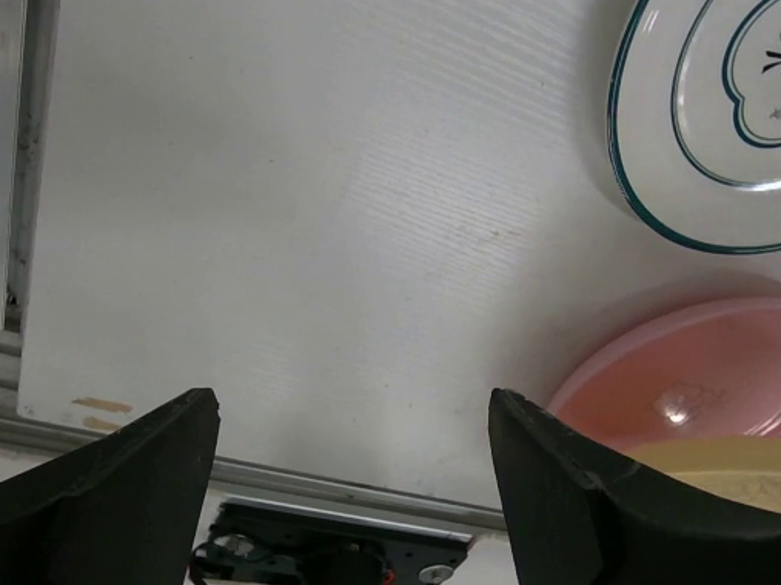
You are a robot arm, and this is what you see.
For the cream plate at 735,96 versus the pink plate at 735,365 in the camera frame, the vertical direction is up.
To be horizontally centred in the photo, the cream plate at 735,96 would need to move left.
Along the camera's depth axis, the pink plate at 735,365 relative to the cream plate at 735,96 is farther.
